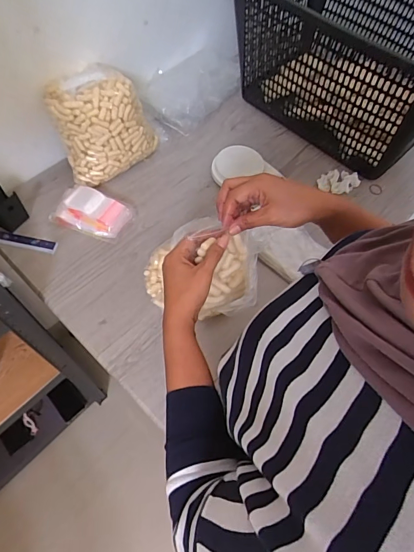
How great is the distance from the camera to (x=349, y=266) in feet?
1.078

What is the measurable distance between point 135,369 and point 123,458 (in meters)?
0.915

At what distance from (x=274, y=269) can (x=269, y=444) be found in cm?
58.3

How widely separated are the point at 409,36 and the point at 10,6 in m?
0.942

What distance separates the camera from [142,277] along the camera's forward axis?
78.8 cm

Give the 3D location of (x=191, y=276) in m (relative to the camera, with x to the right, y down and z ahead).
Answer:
(-0.020, 0.001, 0.478)

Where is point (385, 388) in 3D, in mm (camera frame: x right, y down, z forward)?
(96, 61, 204)

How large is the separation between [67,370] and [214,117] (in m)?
0.778

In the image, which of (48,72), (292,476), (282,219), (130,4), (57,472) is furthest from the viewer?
(57,472)

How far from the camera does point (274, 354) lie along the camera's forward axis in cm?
29.6

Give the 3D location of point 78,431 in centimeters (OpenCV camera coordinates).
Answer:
(-45.4, 54.8, 133.0)

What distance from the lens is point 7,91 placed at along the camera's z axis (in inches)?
28.67

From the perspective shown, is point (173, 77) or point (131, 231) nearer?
point (131, 231)

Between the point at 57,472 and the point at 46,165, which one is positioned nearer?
the point at 46,165

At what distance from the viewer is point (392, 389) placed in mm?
199

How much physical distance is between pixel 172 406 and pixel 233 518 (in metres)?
0.185

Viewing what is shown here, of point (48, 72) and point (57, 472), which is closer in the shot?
point (48, 72)

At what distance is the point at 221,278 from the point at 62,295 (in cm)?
38.6

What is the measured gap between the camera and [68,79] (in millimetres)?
780

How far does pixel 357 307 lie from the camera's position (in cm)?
26.0

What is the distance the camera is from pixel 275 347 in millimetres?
303

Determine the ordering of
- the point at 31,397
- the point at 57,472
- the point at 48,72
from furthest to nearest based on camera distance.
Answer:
the point at 57,472
the point at 31,397
the point at 48,72

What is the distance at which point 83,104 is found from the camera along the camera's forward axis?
74.2 centimetres
